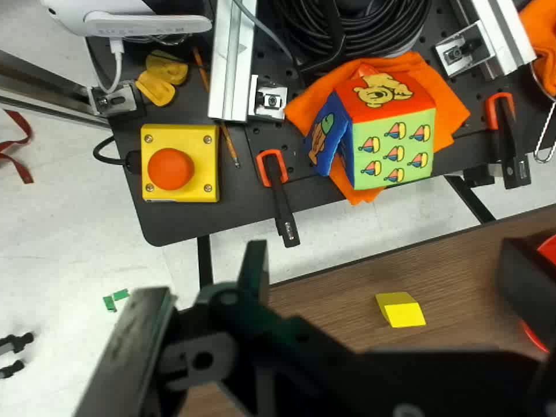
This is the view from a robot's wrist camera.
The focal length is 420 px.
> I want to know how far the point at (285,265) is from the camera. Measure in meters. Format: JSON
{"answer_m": 1.239}
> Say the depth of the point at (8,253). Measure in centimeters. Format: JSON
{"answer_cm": 123.3}
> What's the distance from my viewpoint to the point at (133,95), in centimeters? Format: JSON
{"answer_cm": 47.4}
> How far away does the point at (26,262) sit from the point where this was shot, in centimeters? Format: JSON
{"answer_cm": 123.7}
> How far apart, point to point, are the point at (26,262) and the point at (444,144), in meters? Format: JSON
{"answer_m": 1.191}
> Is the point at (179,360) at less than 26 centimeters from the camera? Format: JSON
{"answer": true}
